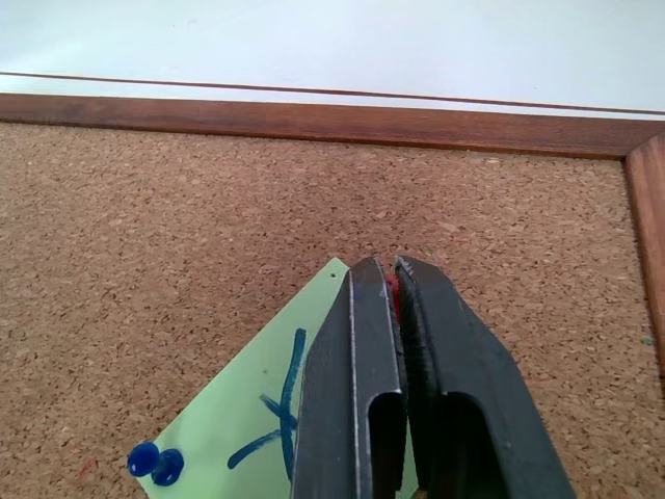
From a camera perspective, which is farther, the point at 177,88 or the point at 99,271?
the point at 177,88

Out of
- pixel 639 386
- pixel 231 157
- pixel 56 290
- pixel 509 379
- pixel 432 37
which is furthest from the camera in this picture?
pixel 432 37

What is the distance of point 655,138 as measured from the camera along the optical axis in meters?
0.129

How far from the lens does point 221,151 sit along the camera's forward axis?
0.155 m

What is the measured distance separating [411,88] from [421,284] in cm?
12.3

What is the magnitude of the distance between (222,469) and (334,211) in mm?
78

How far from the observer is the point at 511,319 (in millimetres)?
104

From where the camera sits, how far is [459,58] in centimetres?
18.5

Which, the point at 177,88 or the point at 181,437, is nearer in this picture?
the point at 181,437

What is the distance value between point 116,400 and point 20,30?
27.5 centimetres

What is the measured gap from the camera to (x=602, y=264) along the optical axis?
11.0 cm

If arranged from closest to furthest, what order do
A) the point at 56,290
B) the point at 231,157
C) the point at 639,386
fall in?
the point at 639,386, the point at 56,290, the point at 231,157

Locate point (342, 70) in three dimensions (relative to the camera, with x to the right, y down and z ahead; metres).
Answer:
(0.007, -0.084, 0.190)

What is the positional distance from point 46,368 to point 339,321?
91mm

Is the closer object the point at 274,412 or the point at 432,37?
the point at 274,412

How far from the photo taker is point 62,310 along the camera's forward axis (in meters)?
0.123

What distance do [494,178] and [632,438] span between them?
79 mm

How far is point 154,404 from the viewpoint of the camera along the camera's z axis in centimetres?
10.3

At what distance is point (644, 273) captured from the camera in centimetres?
10.6

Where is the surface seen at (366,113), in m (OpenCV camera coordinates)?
(0.014, -0.051, 0.153)

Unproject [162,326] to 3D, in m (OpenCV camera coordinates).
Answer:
(-0.047, 0.022, 0.115)

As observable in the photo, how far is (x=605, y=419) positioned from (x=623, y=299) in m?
0.032

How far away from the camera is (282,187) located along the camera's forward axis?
14.0cm
